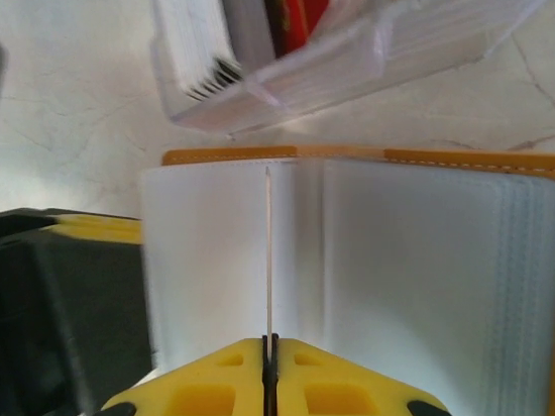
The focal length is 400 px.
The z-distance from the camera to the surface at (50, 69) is 212 millimetres.
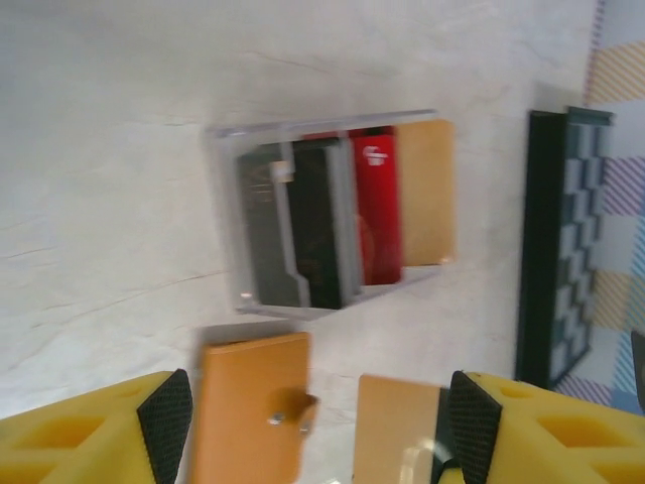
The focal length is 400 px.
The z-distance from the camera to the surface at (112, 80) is 177 millimetres.
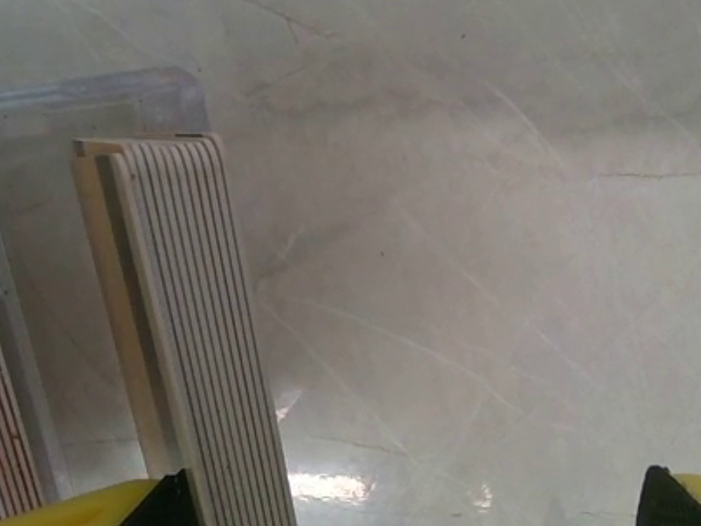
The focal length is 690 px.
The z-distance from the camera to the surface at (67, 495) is 166 millimetres.
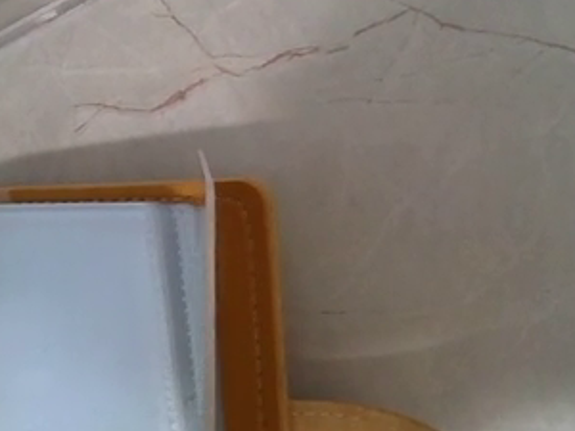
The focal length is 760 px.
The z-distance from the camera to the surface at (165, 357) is 131 millimetres.
